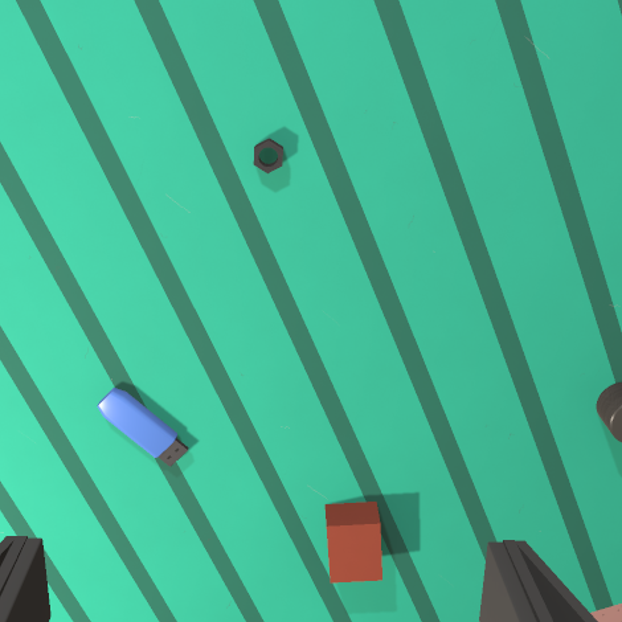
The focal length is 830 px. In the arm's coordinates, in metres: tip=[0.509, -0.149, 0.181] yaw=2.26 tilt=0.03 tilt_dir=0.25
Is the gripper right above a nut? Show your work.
Nut: at (261, 163)
Where the gripper would land: (279, 169)
Gap right in the picture ≈ -0.007 m
Gap up in the picture ≈ 0.004 m
Picture right, in the arm's axes = (cos(yaw), sin(yaw)) = (cos(2.26), sin(2.26)) = (-0.636, 0.772)
Picture up, in the arm's axes = (-sin(yaw), cos(yaw)) = (-0.772, -0.636)
Move = gap right * picture right + gap up * picture up = -0.007 * (-0.636, 0.772) + 0.004 * (-0.772, -0.636) = (0.001, -0.008) m
Goal = tip + move = (0.509, -0.149) + (0.001, -0.008) = (0.510, -0.157) m
Distance to move = sqrt(0.001^2 + (-0.008)^2) = 0.008 m
Lined up (within 0.02 m)? 0.008 < 0.02, so yes
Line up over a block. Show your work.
Block: at (354, 541)
Where the gripper would land: (279, 169)
Gap right in the picture ≈ 0.041 m
Gap up in the picture ≈ -0.189 m
Picture right, in the arm's axes = (cos(yaw), sin(yaw)) = (cos(2.26), sin(2.26)) = (-0.636, 0.772)
Picture up, in the arm's axes = (-sin(yaw), cos(yaw)) = (-0.772, -0.636)
Move = gap right * picture right + gap up * picture up = 0.041 * (-0.636, 0.772) + (-0.189) * (-0.772, -0.636) = (0.120, 0.152) m
Goal = tip + move = (0.509, -0.149) + (0.120, 0.152) = (0.629, 0.003) m
Distance to move = sqrt(0.120^2 + 0.152^2) = 0.194 m
Lined up already (within 0.02 m)? 0.194 >= 0.02, so no
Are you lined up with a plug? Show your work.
Plug: at (142, 426)
Where the gripper would land: (279, 169)
Gap right in the picture ≈ -0.068 m
Gap up in the picture ≈ -0.131 m
Picture right, in the arm's axes = (cos(yaw), sin(yaw)) = (cos(2.26), sin(2.26)) = (-0.636, 0.772)
Picture up, in the arm's axes = (-sin(yaw), cos(yaw)) = (-0.772, -0.636)
Move = gap right * picture right + gap up * picture up = -0.068 * (-0.636, 0.772) + (-0.131) * (-0.772, -0.636) = (0.144, 0.031) m
Goal = tip + move = (0.509, -0.149) + (0.144, 0.031) = (0.653, -0.118) m
Distance to move = sqrt(0.144^2 + 0.031^2) = 0.147 m
Lined up (within 0.02 m)? 0.147 >= 0.02, so no
